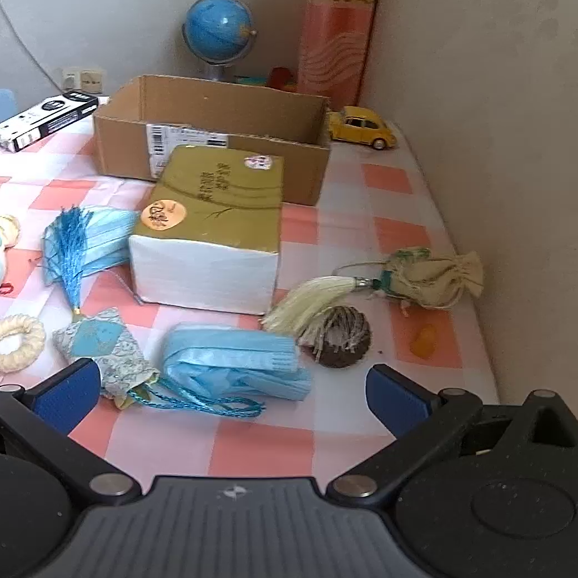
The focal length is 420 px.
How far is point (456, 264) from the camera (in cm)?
29.5
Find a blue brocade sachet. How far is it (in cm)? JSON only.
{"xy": [107, 344], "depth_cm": 23.7}
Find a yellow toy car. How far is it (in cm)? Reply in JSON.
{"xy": [363, 126], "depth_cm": 49.0}
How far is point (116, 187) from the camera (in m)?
0.396
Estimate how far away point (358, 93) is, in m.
0.896
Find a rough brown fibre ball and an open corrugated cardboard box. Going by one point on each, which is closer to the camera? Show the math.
Rough brown fibre ball: pixel (341, 338), depth ≈ 25.6 cm
Open corrugated cardboard box: pixel (210, 133), depth ≈ 35.3 cm
Comparison: 25.6 < 35.3
Closer: rough brown fibre ball
